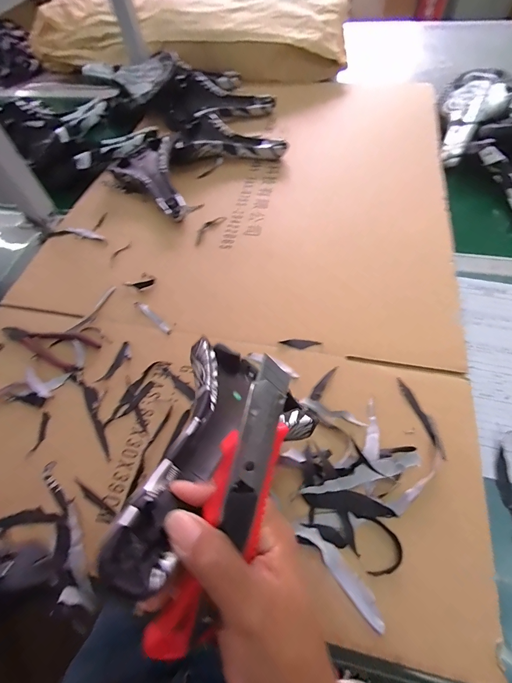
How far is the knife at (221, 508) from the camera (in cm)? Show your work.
Edge pixels: (286, 372), (167, 662)
Physical size across the view ≈ 16.4 cm
Size in the image = √((286 - 167)² + (662 - 372)²) = 313 px
Focal length ≈ 330 px
Distance from the camera = focal length · physical size / size in the image = 330 · 16.4 / 313 = 17.3 cm
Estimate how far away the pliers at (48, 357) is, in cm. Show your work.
Edge pixels: (7, 337), (101, 345)
Physical size across the view ≈ 13.5 cm
Size in the image = √((101 - 7)² + (345 - 337)²) = 94 px
Distance from the camera = focal length · physical size / size in the image = 330 · 13.5 / 94 = 47.4 cm
